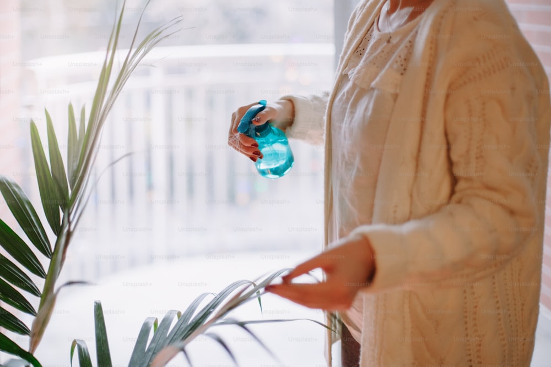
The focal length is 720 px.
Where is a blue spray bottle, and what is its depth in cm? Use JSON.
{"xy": [268, 144], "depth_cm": 145.0}
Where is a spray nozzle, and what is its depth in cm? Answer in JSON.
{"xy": [249, 118], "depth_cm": 139.3}
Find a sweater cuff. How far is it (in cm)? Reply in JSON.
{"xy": [385, 256], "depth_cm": 101.4}
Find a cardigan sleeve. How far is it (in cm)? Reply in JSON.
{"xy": [308, 118], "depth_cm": 149.4}
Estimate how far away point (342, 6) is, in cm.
197.9
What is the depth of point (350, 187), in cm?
126.9
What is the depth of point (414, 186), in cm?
116.3
